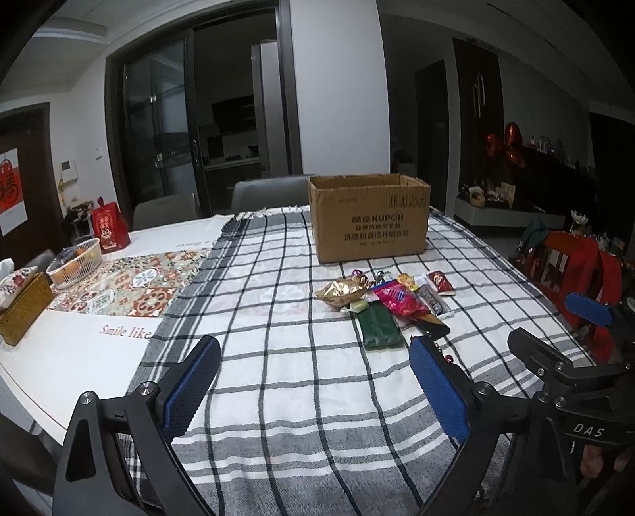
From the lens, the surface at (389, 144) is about 1.426 meters away.
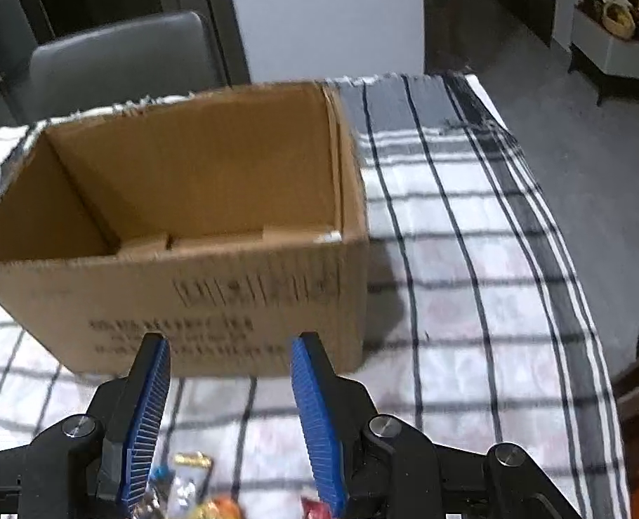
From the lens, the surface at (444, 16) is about 2.283 meters away.
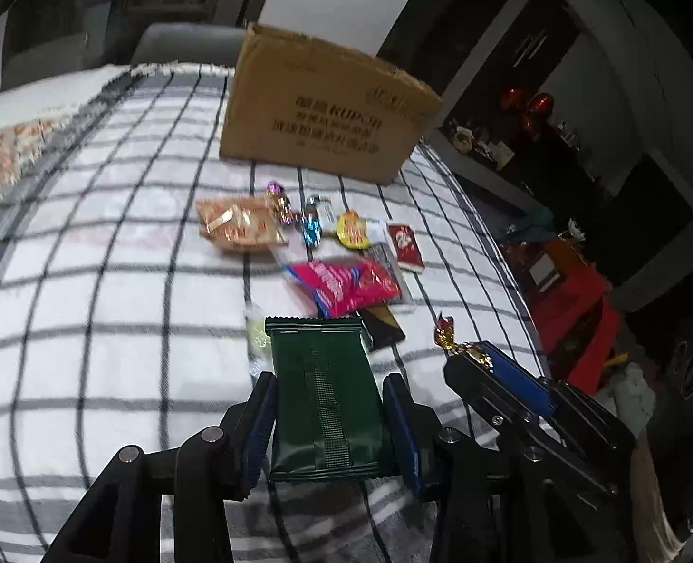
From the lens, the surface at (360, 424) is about 0.107 meters away.
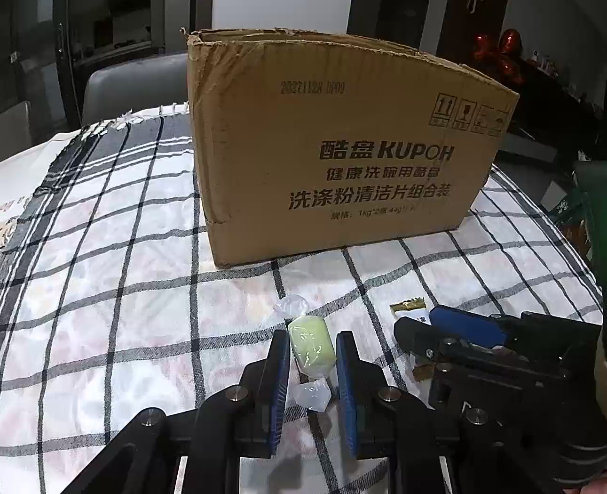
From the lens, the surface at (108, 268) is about 0.195 meters away.
